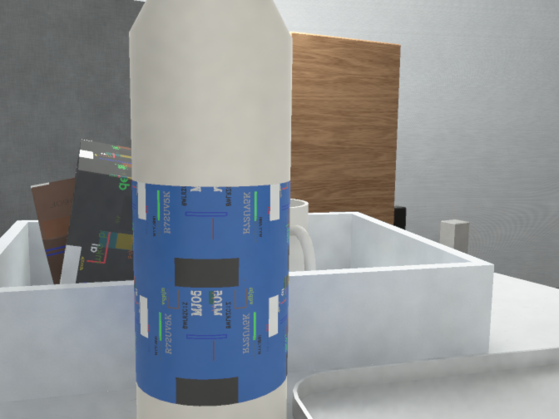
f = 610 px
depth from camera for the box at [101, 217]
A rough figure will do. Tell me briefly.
Estimated at 45 centimetres.
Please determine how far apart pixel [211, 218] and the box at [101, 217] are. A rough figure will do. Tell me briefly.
~18 centimetres
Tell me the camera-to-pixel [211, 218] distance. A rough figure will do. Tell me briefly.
Approximately 31 centimetres.
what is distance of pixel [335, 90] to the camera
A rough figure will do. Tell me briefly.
Estimated at 190 centimetres.
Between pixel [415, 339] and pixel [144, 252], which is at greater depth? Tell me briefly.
Pixel [415, 339] is more distant.
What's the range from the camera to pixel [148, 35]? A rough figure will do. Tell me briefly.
It's about 30 centimetres away.
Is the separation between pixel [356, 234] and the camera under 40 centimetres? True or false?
false
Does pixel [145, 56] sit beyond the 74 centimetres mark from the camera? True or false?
false
